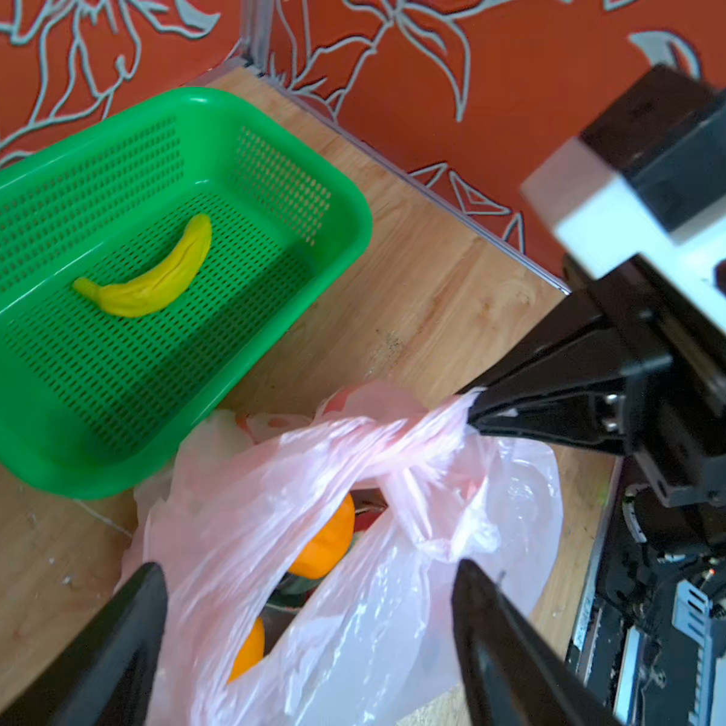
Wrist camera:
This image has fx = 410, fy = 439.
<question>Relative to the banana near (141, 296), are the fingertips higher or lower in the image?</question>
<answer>Lower</answer>
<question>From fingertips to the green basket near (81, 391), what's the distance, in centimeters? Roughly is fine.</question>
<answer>34 cm</answer>
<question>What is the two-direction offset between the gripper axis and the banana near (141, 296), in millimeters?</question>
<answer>158 mm to the left, 47 mm down</answer>
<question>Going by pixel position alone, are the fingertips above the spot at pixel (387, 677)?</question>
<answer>Yes</answer>
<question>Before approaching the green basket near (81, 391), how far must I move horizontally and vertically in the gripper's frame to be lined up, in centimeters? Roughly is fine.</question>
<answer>20 cm to the left, 11 cm down</answer>
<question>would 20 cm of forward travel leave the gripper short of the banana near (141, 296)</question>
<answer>Yes</answer>
